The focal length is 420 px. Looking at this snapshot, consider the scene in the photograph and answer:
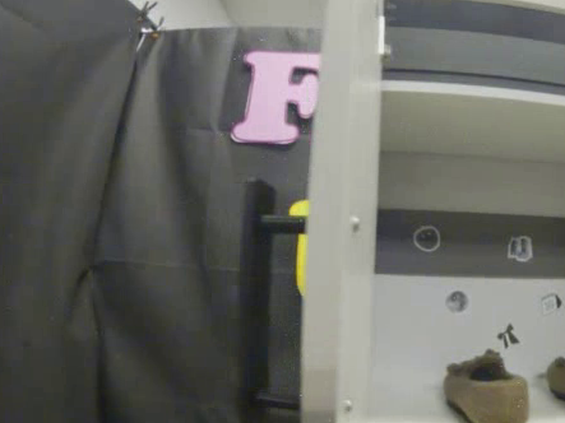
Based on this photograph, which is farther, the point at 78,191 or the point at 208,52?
the point at 208,52

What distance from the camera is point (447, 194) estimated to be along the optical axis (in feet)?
2.211

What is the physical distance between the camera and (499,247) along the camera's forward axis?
636mm

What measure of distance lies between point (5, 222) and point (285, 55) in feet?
3.180

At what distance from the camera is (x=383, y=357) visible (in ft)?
2.157

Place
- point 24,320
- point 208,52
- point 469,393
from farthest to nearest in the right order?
point 208,52 → point 24,320 → point 469,393

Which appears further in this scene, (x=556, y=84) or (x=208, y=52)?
(x=208, y=52)

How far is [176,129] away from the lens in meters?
1.180

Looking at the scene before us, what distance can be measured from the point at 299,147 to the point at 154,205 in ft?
1.473

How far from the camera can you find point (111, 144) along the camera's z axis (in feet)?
3.778

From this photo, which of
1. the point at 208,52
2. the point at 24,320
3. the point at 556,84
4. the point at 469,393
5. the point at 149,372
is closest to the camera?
the point at 469,393

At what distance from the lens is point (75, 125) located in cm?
101.5

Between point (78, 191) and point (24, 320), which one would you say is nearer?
point (24, 320)

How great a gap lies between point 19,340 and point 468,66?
114.9 cm

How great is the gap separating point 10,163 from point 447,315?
1.005 meters

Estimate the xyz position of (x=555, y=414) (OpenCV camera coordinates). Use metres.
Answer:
(0.361, 0.314, 0.395)

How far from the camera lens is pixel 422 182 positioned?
27.08 inches

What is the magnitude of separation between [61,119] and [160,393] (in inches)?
33.92

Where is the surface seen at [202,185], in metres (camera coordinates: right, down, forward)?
(-0.228, -0.085, 1.133)

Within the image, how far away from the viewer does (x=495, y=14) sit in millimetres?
489

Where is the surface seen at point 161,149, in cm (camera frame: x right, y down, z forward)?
(-36.1, -20.8, 115.8)

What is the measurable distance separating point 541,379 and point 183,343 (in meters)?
0.851

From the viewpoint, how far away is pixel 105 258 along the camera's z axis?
1047mm
